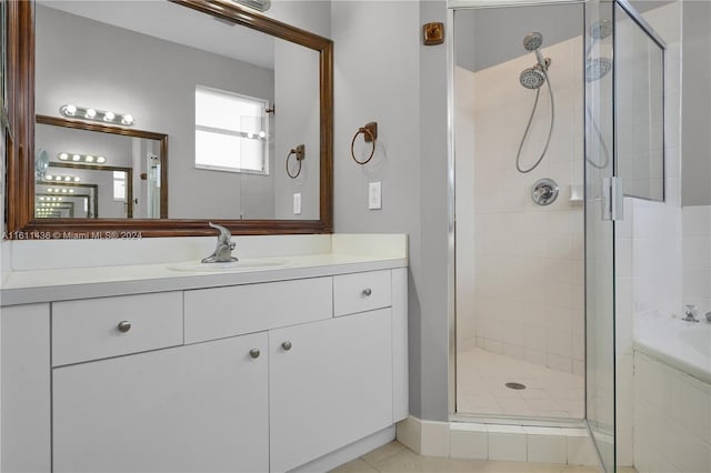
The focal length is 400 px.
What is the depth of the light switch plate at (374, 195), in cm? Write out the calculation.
Endpoints: (374, 181), (374, 209)
Actual size ~ 13.9 cm
Size in pixels = 209 - 181 = 28 px
Depth = focal length * actual size / size in pixels = 400 * 13.9 / 28 = 198.6 cm
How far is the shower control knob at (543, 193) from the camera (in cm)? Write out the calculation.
Endpoints: (531, 191), (559, 191)
Actual size ~ 17.7 cm
Size in pixels = 559 - 531 = 28 px
Depth = focal length * actual size / size in pixels = 400 * 17.7 / 28 = 252.9 cm
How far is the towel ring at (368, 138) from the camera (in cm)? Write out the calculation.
Endpoints: (367, 123), (362, 165)
Actual size ~ 21.0 cm
Size in pixels = sqrt((367 - 362)**2 + (165 - 123)**2) = 42 px
Depth = focal length * actual size / size in pixels = 400 * 21.0 / 42 = 200.0 cm
